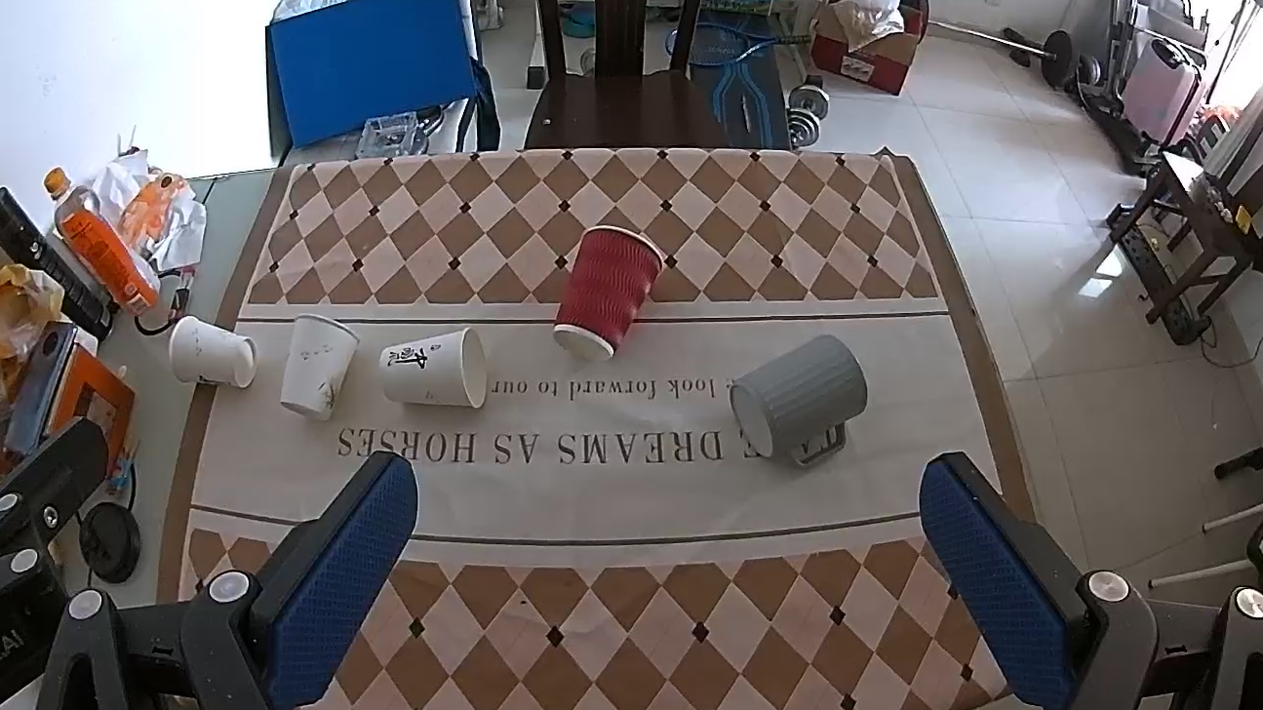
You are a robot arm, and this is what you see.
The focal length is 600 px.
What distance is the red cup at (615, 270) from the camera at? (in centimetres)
~57.1 centimetres
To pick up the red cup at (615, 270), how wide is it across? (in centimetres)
~7.4 centimetres
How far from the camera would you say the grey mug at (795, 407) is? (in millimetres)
~498 millimetres
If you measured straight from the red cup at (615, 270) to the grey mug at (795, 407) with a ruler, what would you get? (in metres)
~0.210 metres
